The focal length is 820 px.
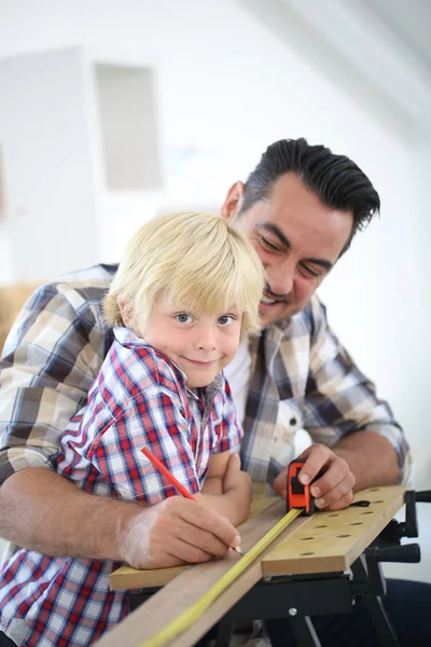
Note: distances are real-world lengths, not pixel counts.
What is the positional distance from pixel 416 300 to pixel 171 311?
3.72 m

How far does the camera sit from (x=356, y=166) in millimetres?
1642

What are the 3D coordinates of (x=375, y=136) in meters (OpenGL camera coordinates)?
(0.89, 1.03, -4.51)

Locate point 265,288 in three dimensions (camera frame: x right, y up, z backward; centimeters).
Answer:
(10, 7, -158)

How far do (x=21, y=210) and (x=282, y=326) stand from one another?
158 centimetres

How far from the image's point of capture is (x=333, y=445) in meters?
1.76

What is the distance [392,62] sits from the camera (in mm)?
3658

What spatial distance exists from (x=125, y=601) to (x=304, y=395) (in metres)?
0.78

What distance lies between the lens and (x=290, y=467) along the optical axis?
1.27m

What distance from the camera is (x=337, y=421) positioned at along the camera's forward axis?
183 cm

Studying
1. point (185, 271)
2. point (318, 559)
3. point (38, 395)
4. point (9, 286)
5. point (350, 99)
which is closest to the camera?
point (318, 559)

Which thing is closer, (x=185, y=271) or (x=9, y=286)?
(x=185, y=271)

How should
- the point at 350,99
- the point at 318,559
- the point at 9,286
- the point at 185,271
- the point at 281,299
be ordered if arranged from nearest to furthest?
the point at 318,559 < the point at 185,271 < the point at 281,299 < the point at 9,286 < the point at 350,99

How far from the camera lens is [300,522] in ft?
3.87

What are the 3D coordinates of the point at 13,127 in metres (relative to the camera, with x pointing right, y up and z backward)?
(-0.74, 0.72, -2.99)

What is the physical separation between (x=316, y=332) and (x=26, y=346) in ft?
2.30

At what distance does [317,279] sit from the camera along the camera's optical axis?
166 centimetres

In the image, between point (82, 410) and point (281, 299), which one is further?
point (281, 299)

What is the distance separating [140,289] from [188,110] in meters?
3.35

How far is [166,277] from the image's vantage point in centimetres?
113

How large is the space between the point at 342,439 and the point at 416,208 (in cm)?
306

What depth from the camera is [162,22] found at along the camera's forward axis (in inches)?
164

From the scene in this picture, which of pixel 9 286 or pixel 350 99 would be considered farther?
pixel 350 99
